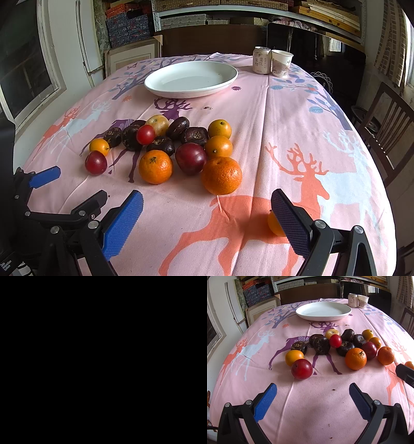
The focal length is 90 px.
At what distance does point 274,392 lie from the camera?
10.6cm

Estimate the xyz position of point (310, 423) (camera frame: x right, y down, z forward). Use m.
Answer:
(0.000, 0.099, 0.112)

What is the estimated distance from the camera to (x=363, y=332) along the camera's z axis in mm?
211

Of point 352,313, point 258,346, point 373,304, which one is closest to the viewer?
point 258,346

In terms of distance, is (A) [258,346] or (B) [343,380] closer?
(B) [343,380]

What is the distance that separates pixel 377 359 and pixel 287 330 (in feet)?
1.013

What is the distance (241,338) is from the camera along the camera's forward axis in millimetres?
339

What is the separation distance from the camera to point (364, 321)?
0.302 m

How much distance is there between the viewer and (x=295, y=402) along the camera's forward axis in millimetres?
140

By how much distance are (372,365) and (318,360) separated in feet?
0.416

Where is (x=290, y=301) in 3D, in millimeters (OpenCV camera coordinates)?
(-301, -849, 1059)

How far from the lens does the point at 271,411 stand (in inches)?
5.13

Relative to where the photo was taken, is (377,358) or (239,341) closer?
(377,358)

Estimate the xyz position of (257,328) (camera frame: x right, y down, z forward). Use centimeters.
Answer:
(-27.5, -16.4, 38.0)

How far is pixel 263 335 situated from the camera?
0.317 metres

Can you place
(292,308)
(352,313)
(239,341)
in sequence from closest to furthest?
(239,341) < (352,313) < (292,308)

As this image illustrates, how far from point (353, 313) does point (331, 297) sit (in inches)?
36.28

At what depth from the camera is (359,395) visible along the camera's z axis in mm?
78

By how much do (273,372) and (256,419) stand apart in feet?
0.486

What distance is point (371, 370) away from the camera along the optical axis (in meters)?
0.156

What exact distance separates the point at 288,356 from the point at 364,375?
0.521 ft

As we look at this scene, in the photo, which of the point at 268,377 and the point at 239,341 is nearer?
the point at 268,377

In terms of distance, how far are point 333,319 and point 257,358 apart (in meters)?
0.289
